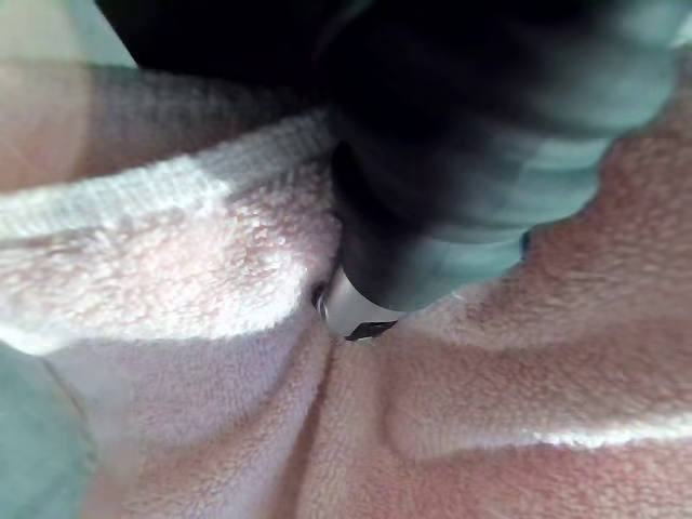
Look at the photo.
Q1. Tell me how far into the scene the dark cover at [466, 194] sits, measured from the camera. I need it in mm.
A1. About 57 mm from the camera.

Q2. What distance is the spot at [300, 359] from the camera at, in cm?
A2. It's 10 cm away.

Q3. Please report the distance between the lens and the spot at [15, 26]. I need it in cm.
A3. The camera is 12 cm from the spot at [15, 26].

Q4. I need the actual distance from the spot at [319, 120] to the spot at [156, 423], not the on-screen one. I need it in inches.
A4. About 4 in apart.

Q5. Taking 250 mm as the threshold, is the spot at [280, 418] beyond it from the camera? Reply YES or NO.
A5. NO

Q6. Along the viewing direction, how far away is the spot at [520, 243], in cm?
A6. 7 cm or so.

